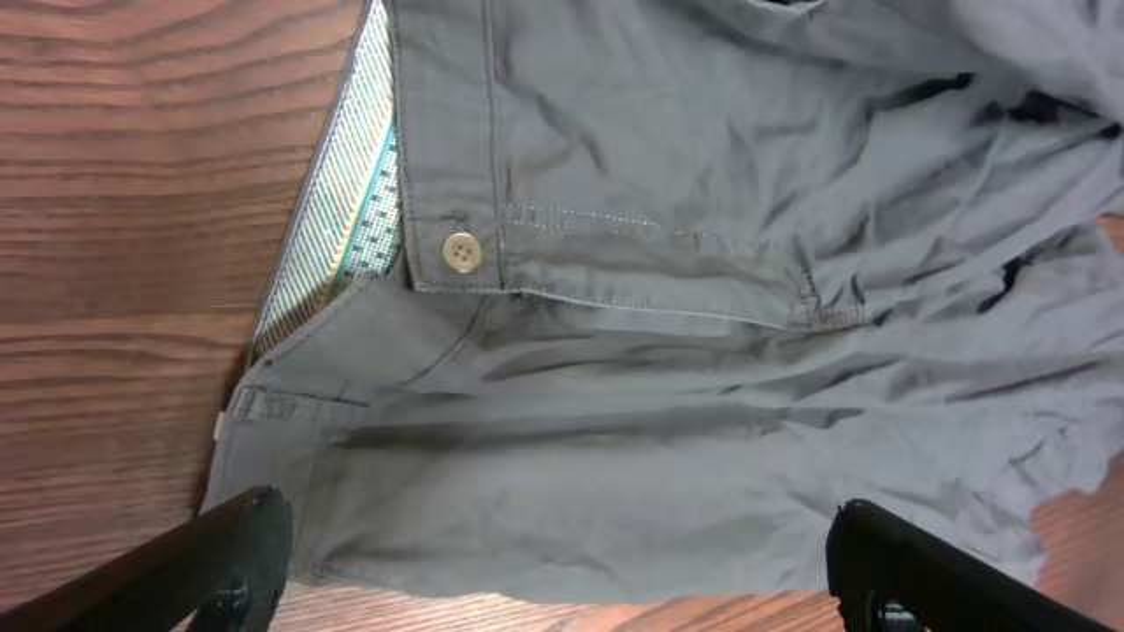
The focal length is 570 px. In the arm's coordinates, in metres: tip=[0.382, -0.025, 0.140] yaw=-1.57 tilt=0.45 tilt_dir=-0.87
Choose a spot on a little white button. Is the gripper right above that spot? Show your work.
Little white button: at (462, 251)
Spot straight below the gripper: (438, 344)
Error right in the image ≈ 0.011 m
Error up in the image ≈ 0.037 m
Image right, in the arm's axes = (cos(yaw), sin(yaw)) = (cos(-1.57), sin(-1.57)) = (0.001, -1.000)
Image up, in the arm's axes = (-sin(yaw), cos(yaw)) = (1.000, 0.001)
Move = error right * image right + error up * image up = 0.011 * (0.001, -1.000) + 0.037 * (1.000, 0.001) = (0.037, -0.011) m
New position = tip + move = (0.382, -0.025) + (0.037, -0.011) = (0.419, -0.036) m
Length of the move = sqrt(0.037^2 + (-0.011)^2) = 0.039 m
Lined up (within 0.02 m)? 0.039 >= 0.02, so no
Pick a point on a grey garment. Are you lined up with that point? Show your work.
Grey garment: at (743, 343)
Spot straight below the gripper: (438, 344)
Error right in the image ≈ 0.147 m
Error up in the image ≈ -0.009 m
Image right, in the arm's axes = (cos(yaw), sin(yaw)) = (cos(-1.57), sin(-1.57)) = (0.001, -1.000)
Image up, in the arm's axes = (-sin(yaw), cos(yaw)) = (1.000, 0.001)
Move = error right * image right + error up * image up = 0.147 * (0.001, -1.000) + (-0.009) * (1.000, 0.001) = (-0.009, -0.147) m
New position = tip + move = (0.382, -0.025) + (-0.009, -0.147) = (0.373, -0.172) m
Length of the move = sqrt((-0.009)^2 + (-0.147)^2) = 0.147 m
Lined up (within 0.02 m)? 0.147 >= 0.02, so no
